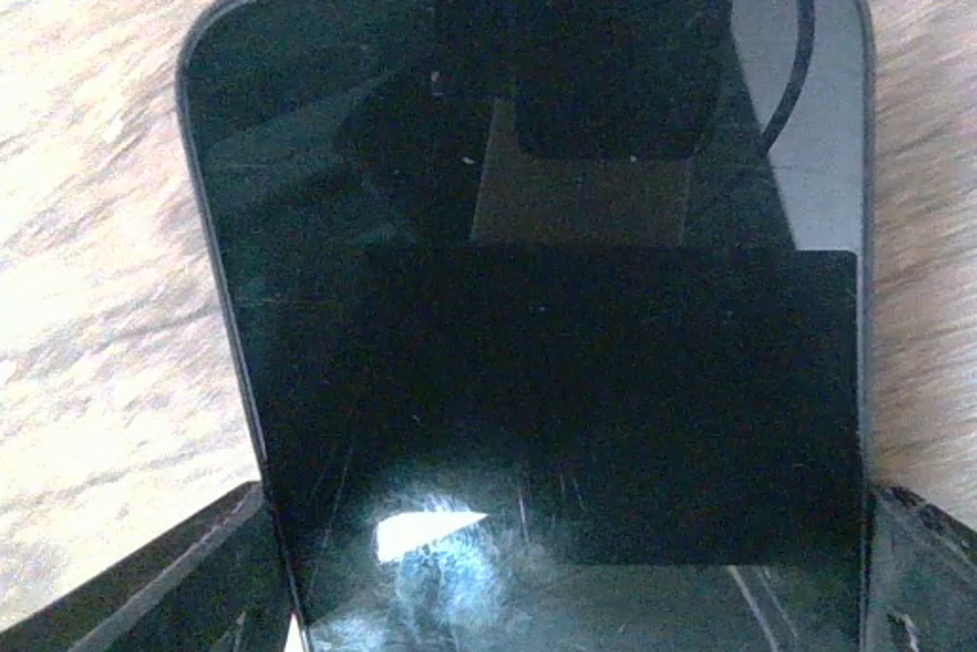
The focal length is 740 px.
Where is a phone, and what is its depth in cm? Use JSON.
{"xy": [536, 201], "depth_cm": 7.6}
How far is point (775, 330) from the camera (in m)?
0.078
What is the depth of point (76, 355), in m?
0.110
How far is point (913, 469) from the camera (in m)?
0.094
